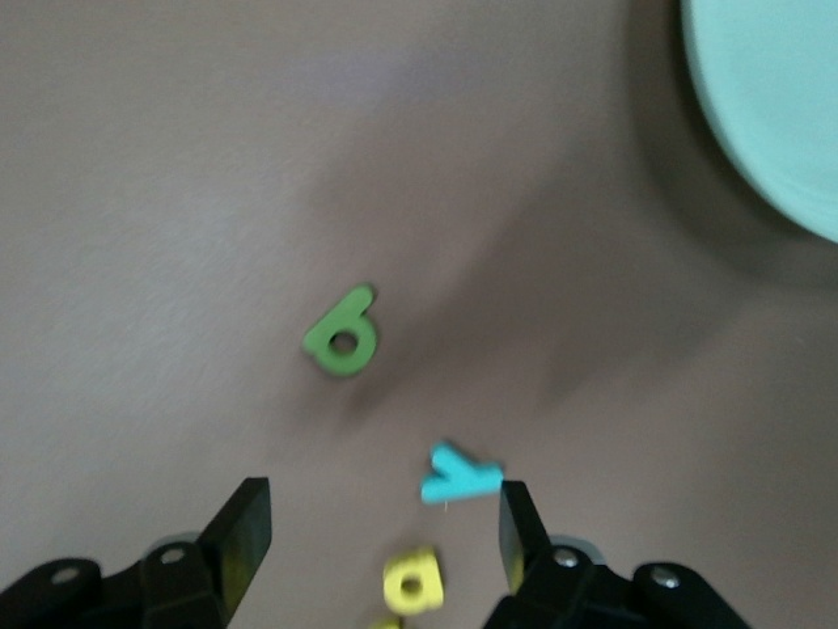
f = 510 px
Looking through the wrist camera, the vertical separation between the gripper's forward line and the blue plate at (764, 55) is 15.3 centimeters up.
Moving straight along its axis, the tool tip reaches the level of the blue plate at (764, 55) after 3.9 centimeters.
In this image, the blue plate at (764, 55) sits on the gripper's right.
